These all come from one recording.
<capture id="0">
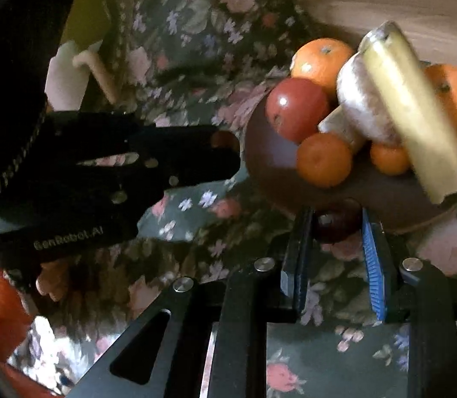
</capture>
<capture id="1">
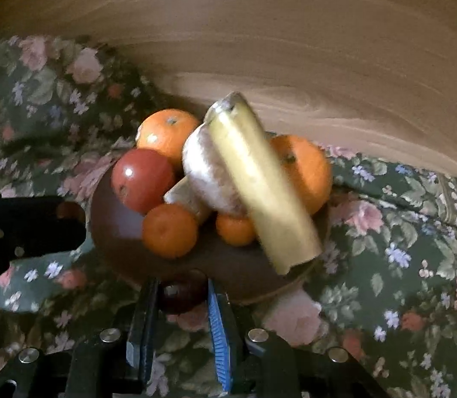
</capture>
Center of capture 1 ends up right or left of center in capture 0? right
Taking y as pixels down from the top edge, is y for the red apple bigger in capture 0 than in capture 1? no
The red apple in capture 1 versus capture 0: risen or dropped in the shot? dropped
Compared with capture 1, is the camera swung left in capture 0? yes
